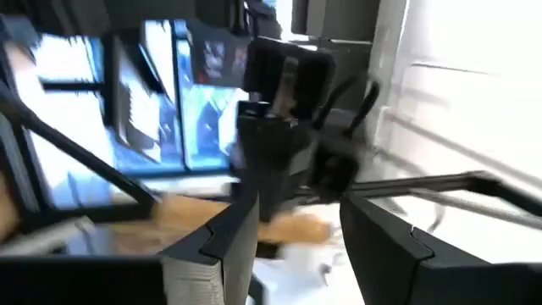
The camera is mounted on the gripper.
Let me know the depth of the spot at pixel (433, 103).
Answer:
About 252 cm.
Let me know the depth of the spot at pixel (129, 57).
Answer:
About 92 cm.
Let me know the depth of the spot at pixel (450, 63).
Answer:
About 236 cm.
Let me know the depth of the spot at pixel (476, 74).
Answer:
About 214 cm.
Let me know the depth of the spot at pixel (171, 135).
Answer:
About 327 cm.
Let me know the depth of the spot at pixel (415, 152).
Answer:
About 274 cm.
